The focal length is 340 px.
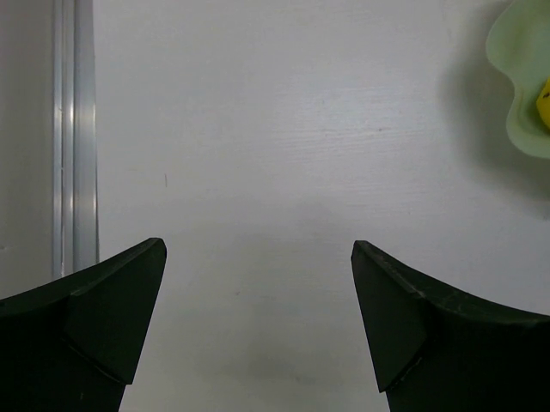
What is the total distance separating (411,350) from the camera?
8.7cm

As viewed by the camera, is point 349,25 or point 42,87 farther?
point 42,87

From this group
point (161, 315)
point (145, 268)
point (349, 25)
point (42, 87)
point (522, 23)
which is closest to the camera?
point (145, 268)

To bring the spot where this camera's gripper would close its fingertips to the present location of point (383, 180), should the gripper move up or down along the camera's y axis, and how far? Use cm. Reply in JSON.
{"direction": "up", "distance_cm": 4.5}

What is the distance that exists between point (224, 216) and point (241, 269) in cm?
5.7

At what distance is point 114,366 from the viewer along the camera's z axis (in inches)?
4.10

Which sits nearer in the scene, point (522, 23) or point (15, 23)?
point (522, 23)

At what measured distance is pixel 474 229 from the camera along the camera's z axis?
1.038 ft

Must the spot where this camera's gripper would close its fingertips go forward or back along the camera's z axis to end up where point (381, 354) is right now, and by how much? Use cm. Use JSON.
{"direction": "back", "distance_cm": 3.8}

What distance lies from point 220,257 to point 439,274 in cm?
21.6

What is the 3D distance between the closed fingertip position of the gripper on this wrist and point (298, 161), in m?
0.202

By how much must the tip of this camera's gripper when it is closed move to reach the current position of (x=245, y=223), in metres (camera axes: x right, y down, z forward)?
(-0.018, -0.002, 0.196)

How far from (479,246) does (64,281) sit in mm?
340

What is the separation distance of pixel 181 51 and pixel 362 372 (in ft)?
1.237

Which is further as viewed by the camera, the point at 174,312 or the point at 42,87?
the point at 42,87

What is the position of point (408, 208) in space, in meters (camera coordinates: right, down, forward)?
(0.135, -0.001, 0.324)

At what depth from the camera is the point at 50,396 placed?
0.077 m

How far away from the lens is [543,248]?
0.309 m

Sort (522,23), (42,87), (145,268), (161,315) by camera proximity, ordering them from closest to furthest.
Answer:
(145,268) < (522,23) < (161,315) < (42,87)

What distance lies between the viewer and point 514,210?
31.2 centimetres

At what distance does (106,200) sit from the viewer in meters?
0.367

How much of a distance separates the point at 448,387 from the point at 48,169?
0.448 metres

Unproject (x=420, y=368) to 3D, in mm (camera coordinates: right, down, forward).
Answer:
(37, 39, 82)

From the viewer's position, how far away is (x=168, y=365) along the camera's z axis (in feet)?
1.170

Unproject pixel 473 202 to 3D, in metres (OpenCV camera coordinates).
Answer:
(0.194, -0.007, 0.317)

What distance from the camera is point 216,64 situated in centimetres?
35.0

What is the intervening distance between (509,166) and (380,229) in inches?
5.19
